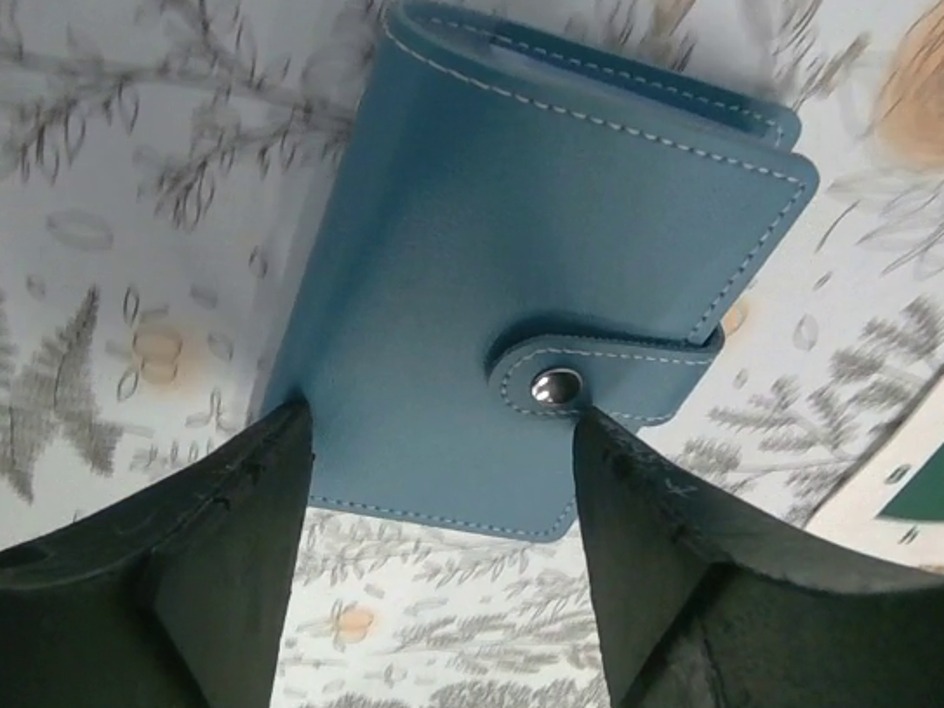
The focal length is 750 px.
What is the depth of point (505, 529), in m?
0.177
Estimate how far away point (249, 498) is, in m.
0.101
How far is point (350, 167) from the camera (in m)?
0.119
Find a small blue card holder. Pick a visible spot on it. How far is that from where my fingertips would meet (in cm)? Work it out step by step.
Where the fingertips would meet: at (437, 417), depth: about 14.9 cm
Small blue card holder: at (571, 192), depth: about 12.1 cm
Ahead = object depth - fingertip depth = 12.1 - 14.9 = -2.8 cm
Right of the fingertips: about 2.2 cm
Down from the fingertips: about -4.0 cm
Distance = sqrt(ahead^2 + right^2 + down^2) = sqrt((-2.8)^2 + 2.2^2 + (-4.0)^2) = 5.4 cm
